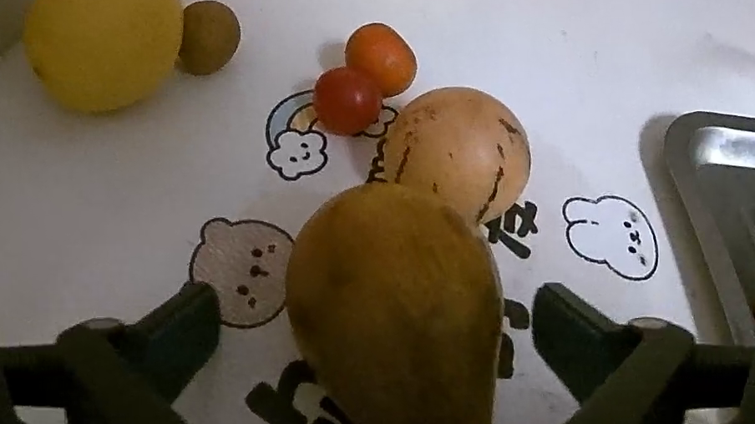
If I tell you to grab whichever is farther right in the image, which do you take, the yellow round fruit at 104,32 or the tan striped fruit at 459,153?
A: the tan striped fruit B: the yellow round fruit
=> A
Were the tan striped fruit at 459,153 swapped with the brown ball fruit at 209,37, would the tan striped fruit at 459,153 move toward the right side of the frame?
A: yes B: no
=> B
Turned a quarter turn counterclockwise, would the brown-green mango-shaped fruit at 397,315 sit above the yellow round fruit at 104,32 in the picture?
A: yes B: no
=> A
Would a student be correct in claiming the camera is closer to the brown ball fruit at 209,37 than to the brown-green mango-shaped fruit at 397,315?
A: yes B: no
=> B
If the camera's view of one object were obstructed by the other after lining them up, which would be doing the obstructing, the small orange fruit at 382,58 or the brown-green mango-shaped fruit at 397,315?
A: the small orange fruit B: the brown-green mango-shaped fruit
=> B
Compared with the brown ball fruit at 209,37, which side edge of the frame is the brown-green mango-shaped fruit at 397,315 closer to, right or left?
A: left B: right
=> B
